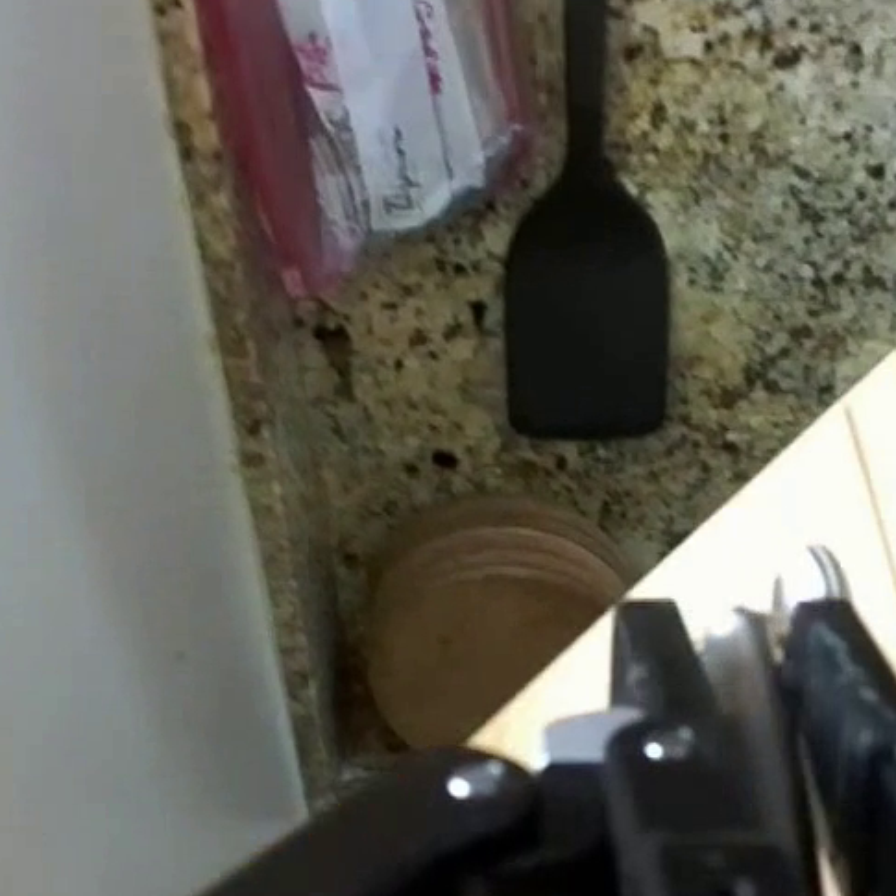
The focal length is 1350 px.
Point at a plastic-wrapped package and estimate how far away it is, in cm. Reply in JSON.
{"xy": [350, 6], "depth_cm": 63.5}
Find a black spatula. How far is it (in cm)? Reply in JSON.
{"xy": [588, 252], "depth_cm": 78.2}
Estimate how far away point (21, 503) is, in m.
0.492
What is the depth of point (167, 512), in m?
0.652
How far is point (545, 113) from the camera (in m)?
0.740
